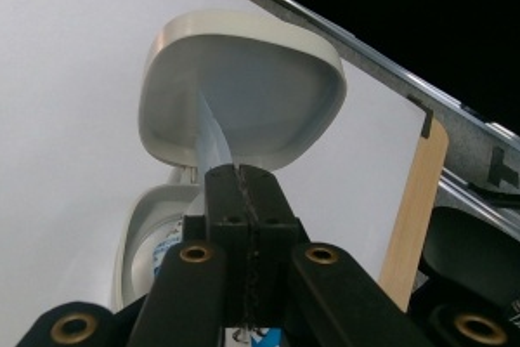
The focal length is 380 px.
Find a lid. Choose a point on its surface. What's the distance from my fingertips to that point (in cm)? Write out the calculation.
Where the fingertips would meet: pixel (245, 213), depth ≈ 11.2 cm
Lid: pixel (243, 84), depth ≈ 13.9 cm
Ahead = object depth − fingertip depth = 13.9 − 11.2 = 2.7 cm
Right of the fingertips ≈ 0.2 cm
Down from the fingertips ≈ -4.7 cm
Straight-line distance = √(ahead² + right² + down²) = √(2.7² + 0.2² + (-4.7)²) = 5.4 cm
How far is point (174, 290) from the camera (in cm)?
6.8
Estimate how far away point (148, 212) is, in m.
0.178
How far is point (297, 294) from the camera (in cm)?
7.6
